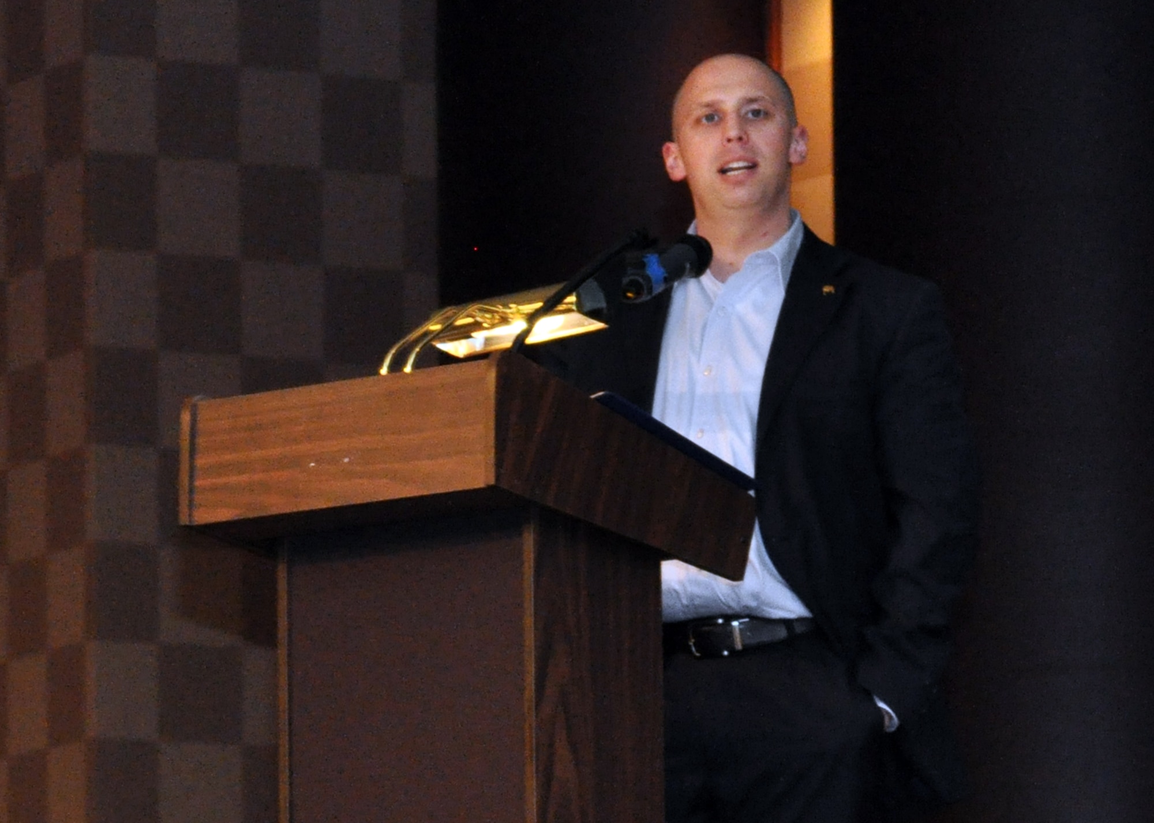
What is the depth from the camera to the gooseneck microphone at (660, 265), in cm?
696.3
